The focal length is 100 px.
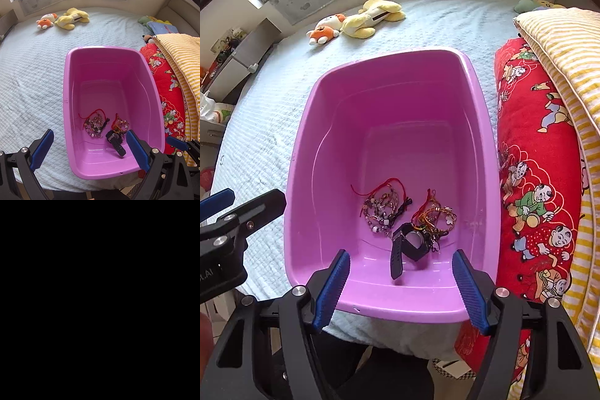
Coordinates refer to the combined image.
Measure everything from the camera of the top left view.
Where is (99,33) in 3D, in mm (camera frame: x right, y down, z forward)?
(11, -455, 545)

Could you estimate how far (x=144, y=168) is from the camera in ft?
0.215

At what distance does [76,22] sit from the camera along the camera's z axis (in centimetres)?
56.5

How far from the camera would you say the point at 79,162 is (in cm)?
20.0

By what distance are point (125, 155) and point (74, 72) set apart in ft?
1.045

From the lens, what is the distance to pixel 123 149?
0.251m

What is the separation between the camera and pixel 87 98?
0.402 metres

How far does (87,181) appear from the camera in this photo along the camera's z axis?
295 millimetres

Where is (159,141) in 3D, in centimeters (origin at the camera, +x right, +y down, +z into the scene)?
(17.1, 11.1, 21.5)

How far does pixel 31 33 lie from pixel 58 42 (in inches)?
14.07

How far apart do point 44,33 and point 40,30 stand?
0.270ft

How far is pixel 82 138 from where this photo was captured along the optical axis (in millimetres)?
350

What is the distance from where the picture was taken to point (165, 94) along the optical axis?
0.269 meters

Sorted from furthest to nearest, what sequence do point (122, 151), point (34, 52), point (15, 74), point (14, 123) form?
point (34, 52) → point (15, 74) → point (14, 123) → point (122, 151)

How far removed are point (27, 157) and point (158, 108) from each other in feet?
0.962

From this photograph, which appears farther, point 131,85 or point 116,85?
point 116,85

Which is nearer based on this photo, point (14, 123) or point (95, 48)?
point (95, 48)

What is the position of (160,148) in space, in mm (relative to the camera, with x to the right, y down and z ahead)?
(173, 131, 203)

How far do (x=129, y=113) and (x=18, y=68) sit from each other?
2.146 feet

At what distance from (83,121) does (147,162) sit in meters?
0.327

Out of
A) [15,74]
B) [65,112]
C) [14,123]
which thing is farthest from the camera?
[15,74]

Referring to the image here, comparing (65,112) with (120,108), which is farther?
(120,108)

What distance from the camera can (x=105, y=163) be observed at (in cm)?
22.7
